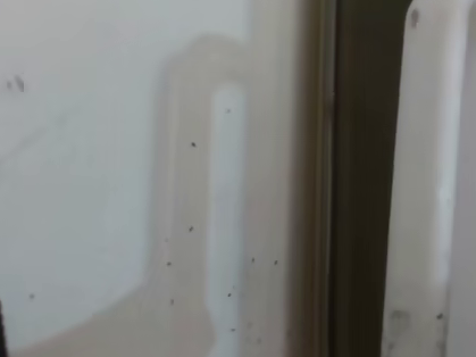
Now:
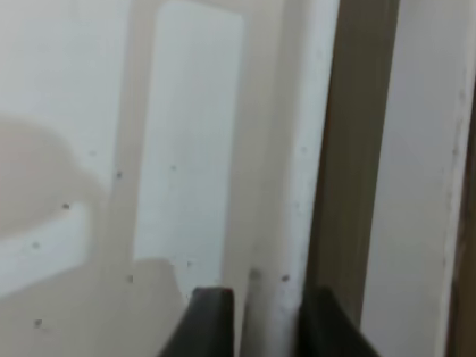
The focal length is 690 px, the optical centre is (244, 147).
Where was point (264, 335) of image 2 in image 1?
moved
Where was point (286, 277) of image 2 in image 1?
moved
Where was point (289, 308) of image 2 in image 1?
moved
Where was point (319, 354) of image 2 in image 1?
on the gripper
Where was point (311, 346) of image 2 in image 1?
on the gripper
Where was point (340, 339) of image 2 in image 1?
on the gripper
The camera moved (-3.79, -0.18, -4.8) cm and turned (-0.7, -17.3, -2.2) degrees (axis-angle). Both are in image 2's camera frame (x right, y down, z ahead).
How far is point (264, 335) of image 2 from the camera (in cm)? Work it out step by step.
Same point in image 1: it moved, so can't triangulate
Depth ≈ 10.4 cm
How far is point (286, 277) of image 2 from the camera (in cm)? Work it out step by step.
Same point in image 1: it moved, so can't triangulate
Depth ≈ 10.5 cm
